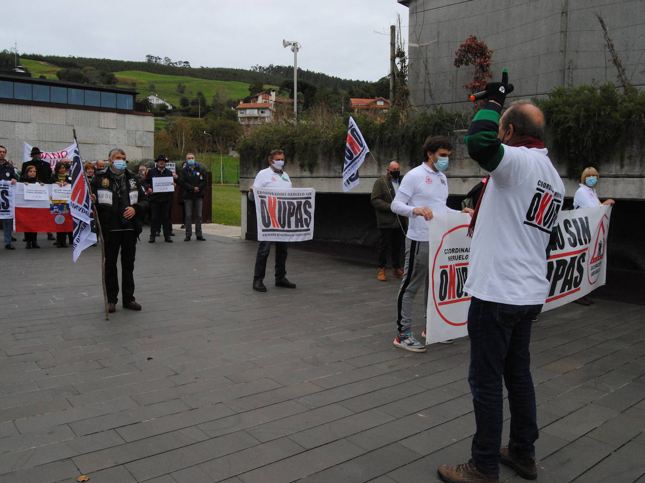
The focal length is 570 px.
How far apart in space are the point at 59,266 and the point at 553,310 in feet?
28.8

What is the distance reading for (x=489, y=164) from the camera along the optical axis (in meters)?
3.05

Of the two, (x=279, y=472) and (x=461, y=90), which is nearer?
(x=279, y=472)

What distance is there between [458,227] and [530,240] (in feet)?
8.74

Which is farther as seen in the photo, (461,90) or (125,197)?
(461,90)

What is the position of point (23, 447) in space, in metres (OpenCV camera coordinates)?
(-1.89, 1.31, 3.57)

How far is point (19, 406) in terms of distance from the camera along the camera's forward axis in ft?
13.9

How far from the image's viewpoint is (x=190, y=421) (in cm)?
403

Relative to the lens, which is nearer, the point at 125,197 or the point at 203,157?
the point at 125,197

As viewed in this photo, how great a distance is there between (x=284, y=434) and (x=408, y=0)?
12861mm

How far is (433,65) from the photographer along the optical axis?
13.6 m

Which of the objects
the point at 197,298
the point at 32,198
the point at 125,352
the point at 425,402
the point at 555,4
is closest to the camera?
the point at 425,402

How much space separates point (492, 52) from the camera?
12362mm

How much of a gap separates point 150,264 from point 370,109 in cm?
573

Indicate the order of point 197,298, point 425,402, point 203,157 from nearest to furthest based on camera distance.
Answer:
point 425,402 < point 197,298 < point 203,157

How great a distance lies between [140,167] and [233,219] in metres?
4.37

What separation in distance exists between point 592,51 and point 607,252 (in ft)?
13.3

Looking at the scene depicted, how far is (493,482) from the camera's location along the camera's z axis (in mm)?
3250

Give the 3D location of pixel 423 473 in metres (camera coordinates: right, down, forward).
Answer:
(0.61, 1.40, 3.43)

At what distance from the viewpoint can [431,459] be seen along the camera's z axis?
3608 millimetres

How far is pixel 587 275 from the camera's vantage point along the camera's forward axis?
765cm

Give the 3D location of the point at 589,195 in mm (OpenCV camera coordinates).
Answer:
(3755, -655, 8054)

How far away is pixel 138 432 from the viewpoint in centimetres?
383
